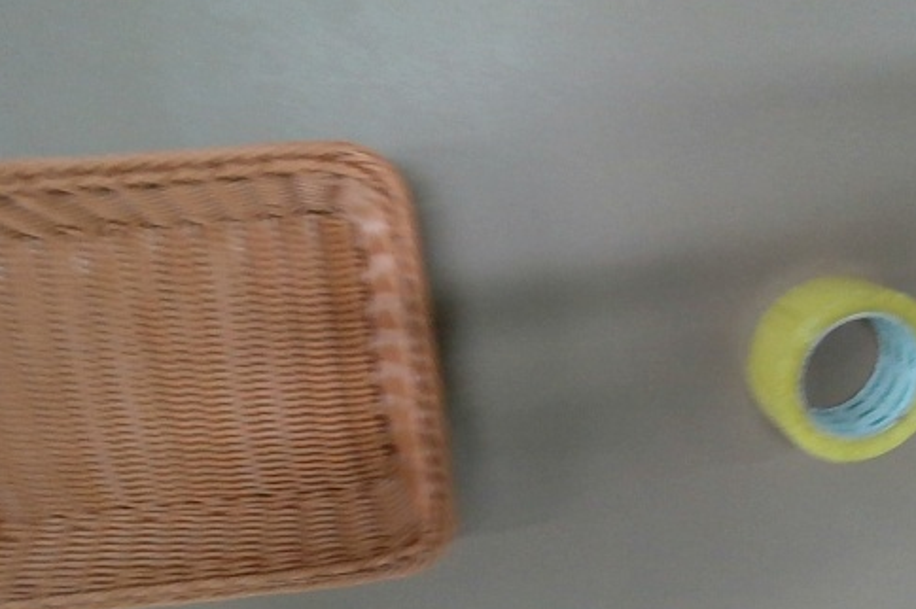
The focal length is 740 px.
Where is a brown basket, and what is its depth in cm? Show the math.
Position in the image: (192, 400)
Endpoints: (166, 154), (197, 599)
Span in pixels = √((197 − 166)² + (599 − 154)²) = 446 px
Actual span ≈ 24.6 cm
Distance = focal length × actual span / span in pixels = 740 × 24.6 / 446 = 40.8 cm
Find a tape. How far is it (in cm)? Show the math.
Position in the image: (894, 403)
Endpoints: (816, 456), (873, 284)
Span in pixels = √((873 − 816)² + (456 − 284)²) = 181 px
Actual span ≈ 11.1 cm
Distance = focal length × actual span / span in pixels = 740 × 11.1 / 181 = 45.4 cm
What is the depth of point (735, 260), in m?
0.46
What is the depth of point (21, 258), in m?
0.41
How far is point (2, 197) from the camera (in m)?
0.35
